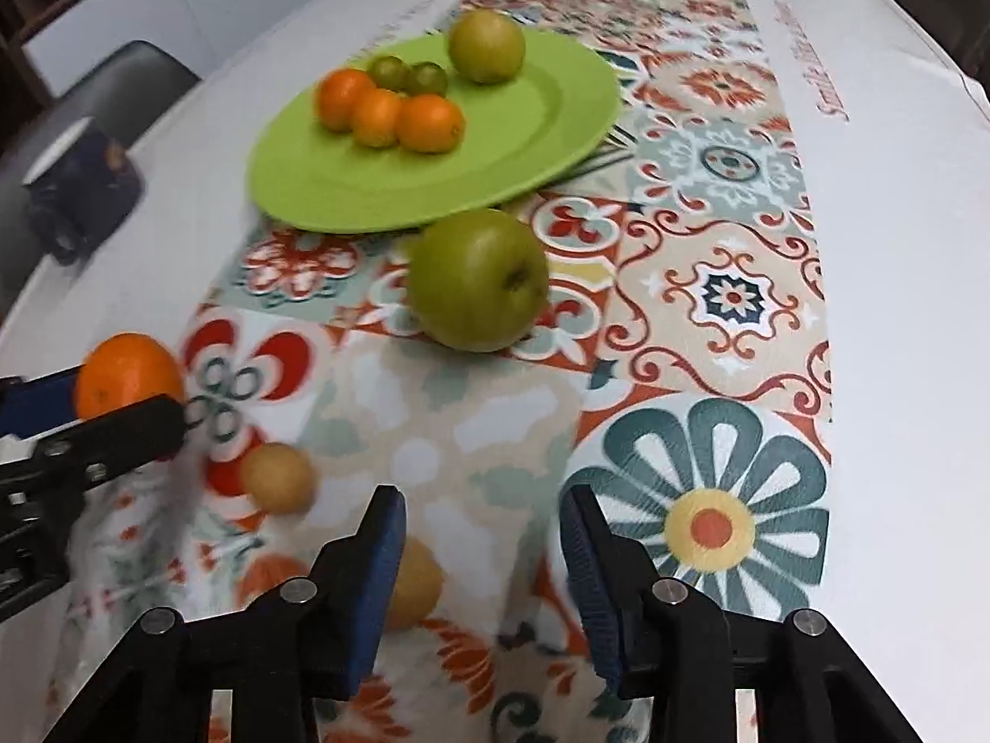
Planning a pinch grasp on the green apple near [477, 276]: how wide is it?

4.6 cm.

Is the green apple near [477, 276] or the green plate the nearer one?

The green apple.

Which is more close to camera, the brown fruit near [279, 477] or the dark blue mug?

The brown fruit.

